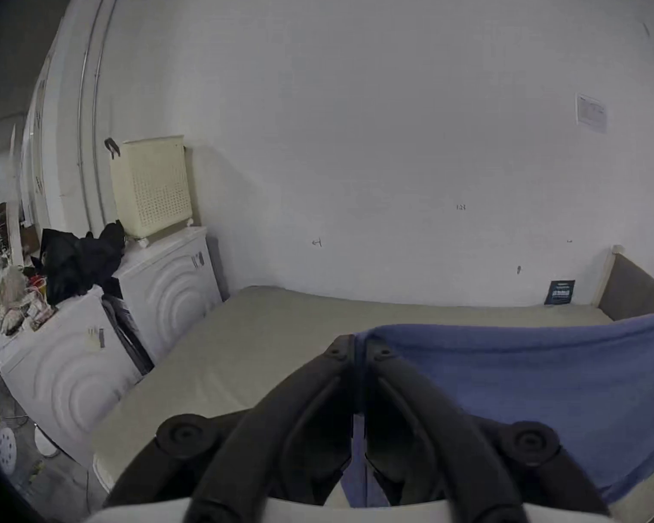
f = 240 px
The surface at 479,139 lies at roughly 740mm from the camera.
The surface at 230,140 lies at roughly 1082mm from the camera.
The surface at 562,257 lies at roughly 793mm from the camera.
